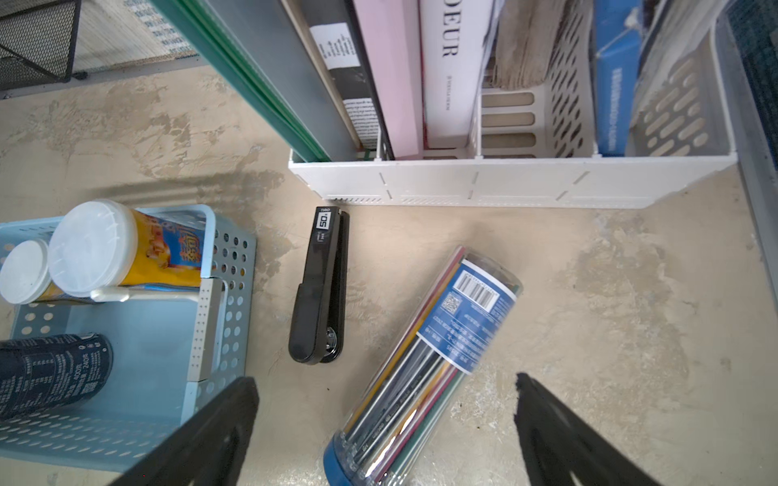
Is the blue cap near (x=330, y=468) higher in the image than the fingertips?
No.
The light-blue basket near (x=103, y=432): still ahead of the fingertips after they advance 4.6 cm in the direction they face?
Yes.
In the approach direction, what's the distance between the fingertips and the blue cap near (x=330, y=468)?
6 cm along the approach axis.
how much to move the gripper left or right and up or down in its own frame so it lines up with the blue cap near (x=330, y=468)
The alignment correction needed for the blue cap near (x=330, y=468) in the gripper's own frame is 4 cm left and 16 cm down.
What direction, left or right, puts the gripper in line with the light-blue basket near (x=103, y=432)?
The answer is left.
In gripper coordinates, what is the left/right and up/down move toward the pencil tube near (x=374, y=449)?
To center the pencil tube near (x=374, y=449) on the tool axis, the gripper moves 1 cm left and 15 cm down.
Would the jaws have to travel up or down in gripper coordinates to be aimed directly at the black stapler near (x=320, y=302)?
In the gripper's own frame, pointing straight at the black stapler near (x=320, y=302) requires the gripper to move down.
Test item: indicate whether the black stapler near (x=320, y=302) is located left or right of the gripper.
For the black stapler near (x=320, y=302), it's left.
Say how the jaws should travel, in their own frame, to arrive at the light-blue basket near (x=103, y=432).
Shift 28 cm left, 20 cm down and 10 cm forward.
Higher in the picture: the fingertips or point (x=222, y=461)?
In the picture, the fingertips appear higher than point (x=222, y=461).
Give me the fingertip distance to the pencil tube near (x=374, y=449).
16 cm away.
